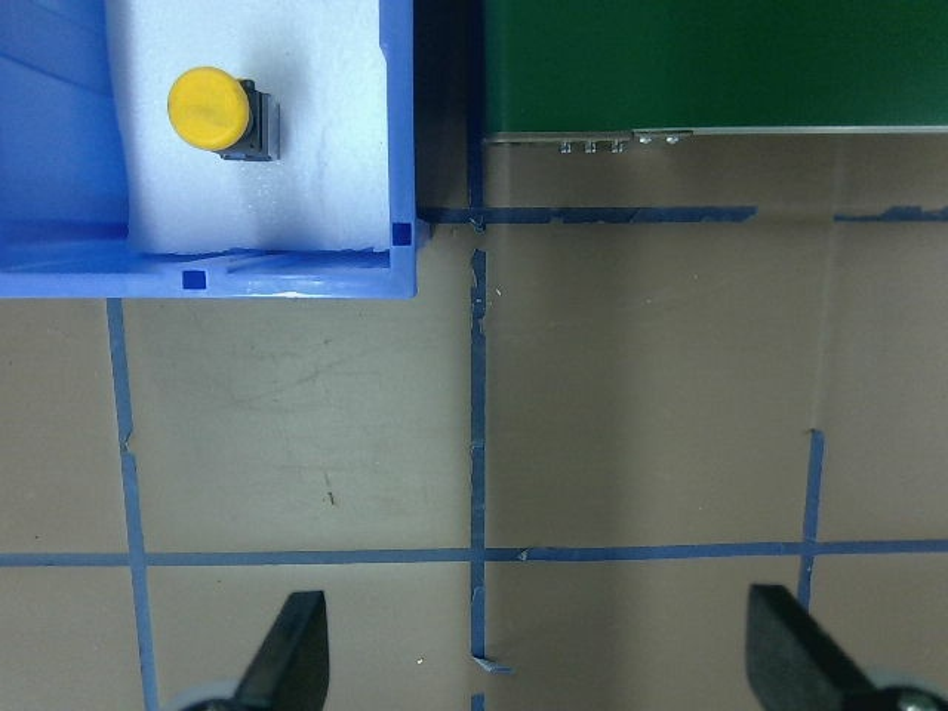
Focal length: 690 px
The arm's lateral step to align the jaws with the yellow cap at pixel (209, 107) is 143 millimeters left.
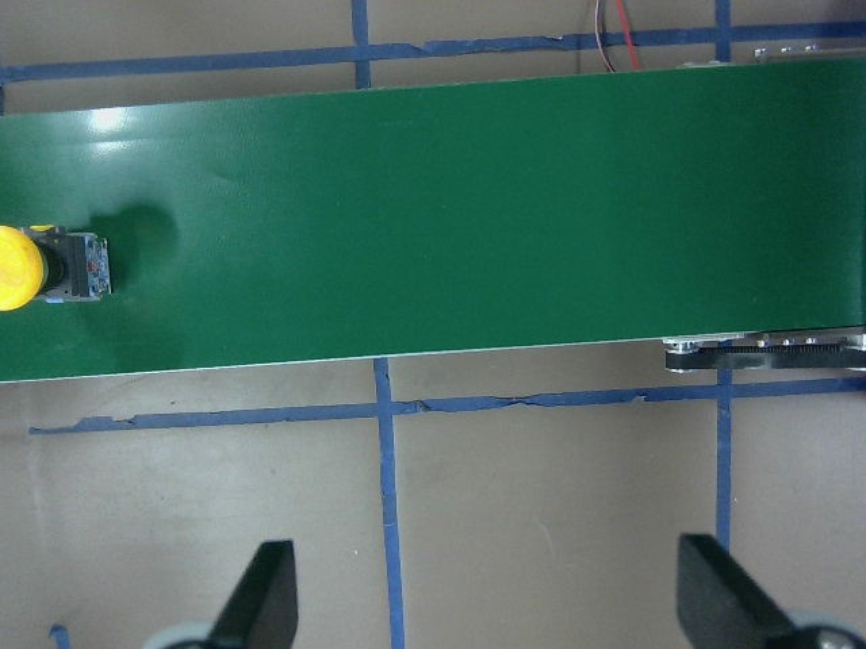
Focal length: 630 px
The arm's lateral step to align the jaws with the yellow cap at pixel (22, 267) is 210 millimeters left.
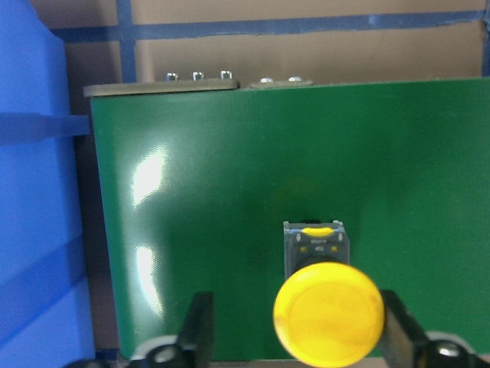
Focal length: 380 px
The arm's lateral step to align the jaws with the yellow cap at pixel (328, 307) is 11 millimeters right.
